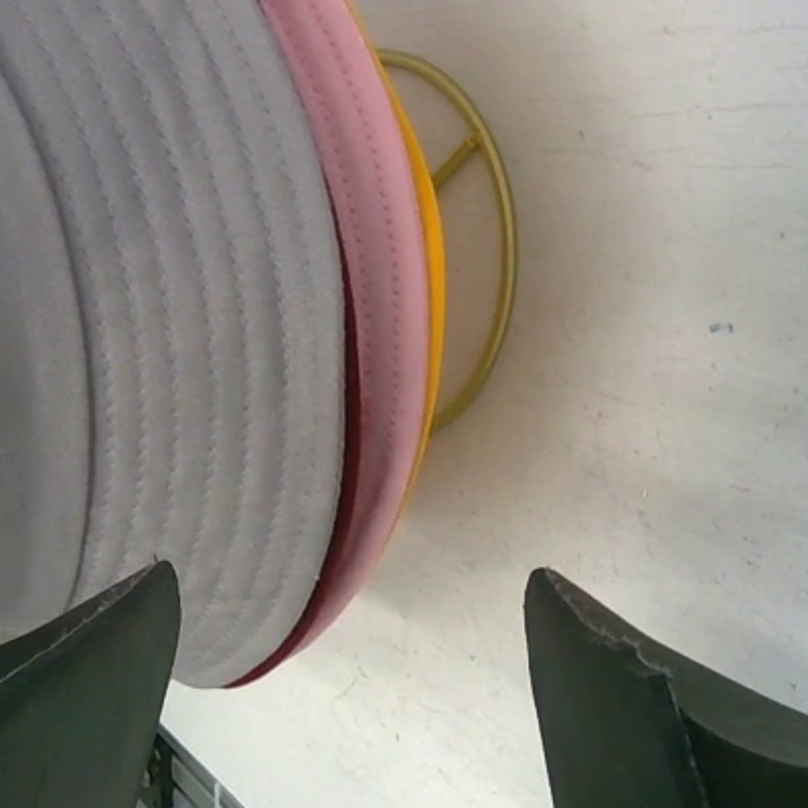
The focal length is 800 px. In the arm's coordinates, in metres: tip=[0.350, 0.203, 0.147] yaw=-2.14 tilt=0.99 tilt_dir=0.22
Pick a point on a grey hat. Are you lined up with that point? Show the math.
Grey hat: at (39, 272)
Going straight down, the gripper lands at: (685, 481)
Gap right in the picture ≈ -0.051 m
Gap up in the picture ≈ 0.058 m
Picture right, in the arm's axes = (cos(yaw), sin(yaw)) = (cos(-2.14), sin(-2.14)) = (-0.539, -0.842)
Picture up, in the arm's axes = (-sin(yaw), cos(yaw)) = (0.842, -0.539)
Move = gap right × picture right + gap up × picture up = -0.051 × (-0.539, -0.842) + 0.058 × (0.842, -0.539) = (0.076, 0.012) m
Target = tip + move = (0.350, 0.203) + (0.076, 0.012) = (0.426, 0.215) m
Distance to move = √(0.076² + 0.012²) = 0.077 m
Lined up (within 0.02 m)? 0.077 ≥ 0.02, so no
